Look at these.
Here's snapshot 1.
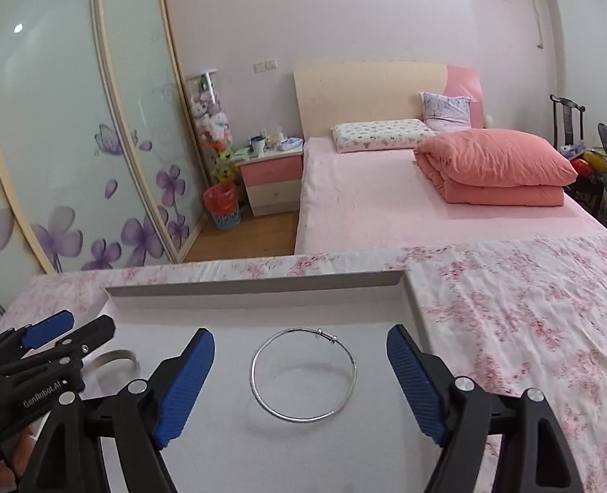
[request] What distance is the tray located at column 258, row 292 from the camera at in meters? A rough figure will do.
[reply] 0.2 m
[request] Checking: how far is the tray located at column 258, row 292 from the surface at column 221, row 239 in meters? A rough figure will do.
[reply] 1.7 m
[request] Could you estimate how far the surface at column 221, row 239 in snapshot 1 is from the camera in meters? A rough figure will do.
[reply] 1.8 m
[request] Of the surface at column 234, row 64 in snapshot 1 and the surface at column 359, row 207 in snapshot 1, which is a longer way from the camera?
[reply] The surface at column 234, row 64 in snapshot 1
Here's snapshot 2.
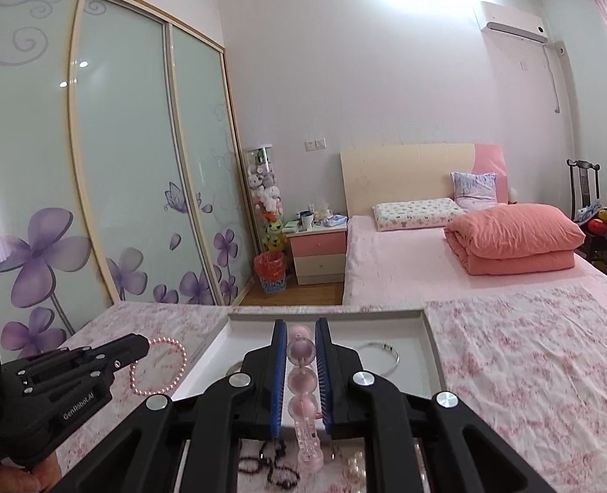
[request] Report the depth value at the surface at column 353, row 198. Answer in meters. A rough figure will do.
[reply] 2.2 m
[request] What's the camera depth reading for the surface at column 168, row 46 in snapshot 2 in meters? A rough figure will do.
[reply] 1.2 m
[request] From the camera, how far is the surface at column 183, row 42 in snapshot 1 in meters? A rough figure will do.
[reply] 1.5 m
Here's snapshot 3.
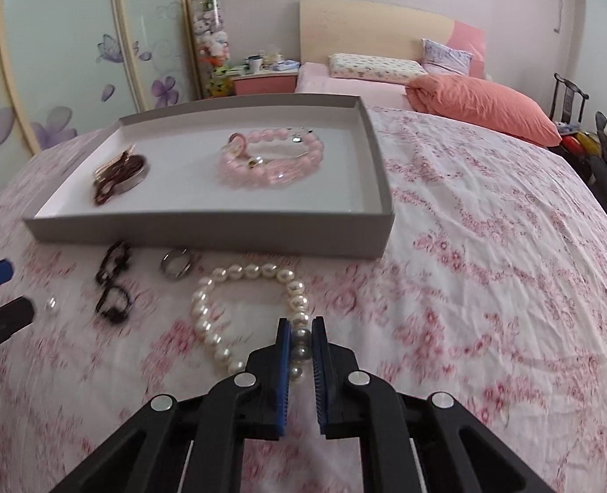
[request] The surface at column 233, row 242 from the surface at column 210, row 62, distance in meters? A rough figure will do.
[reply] 2.1 m
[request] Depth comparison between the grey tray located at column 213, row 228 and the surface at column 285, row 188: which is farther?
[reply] The surface at column 285, row 188
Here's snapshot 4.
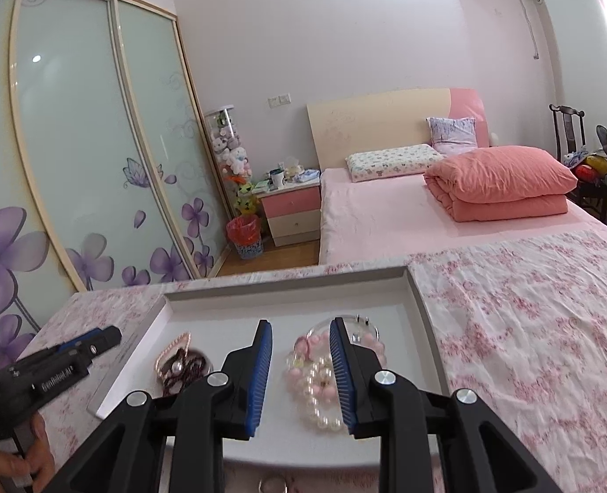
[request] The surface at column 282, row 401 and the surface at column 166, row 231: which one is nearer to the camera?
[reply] The surface at column 282, row 401
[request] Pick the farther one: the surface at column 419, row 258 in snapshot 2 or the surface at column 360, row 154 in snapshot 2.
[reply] The surface at column 360, row 154 in snapshot 2
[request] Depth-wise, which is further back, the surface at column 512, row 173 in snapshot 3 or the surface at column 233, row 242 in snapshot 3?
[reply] The surface at column 512, row 173 in snapshot 3
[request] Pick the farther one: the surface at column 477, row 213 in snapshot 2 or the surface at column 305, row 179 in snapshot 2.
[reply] The surface at column 305, row 179 in snapshot 2
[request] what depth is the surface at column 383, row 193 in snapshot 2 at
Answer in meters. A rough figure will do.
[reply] 2.1 m
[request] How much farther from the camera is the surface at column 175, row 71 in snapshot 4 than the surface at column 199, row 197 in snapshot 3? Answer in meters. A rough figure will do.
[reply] 1.5 m
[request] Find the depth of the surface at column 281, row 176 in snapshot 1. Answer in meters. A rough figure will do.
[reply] 1.8 m
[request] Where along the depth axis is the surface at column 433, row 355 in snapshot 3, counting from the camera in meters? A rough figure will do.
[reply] 0.1 m
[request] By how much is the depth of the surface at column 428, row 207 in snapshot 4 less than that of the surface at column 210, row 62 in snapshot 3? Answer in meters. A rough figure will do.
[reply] 0.4 m
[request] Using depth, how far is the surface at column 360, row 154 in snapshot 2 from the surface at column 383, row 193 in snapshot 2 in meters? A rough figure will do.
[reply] 0.4 m
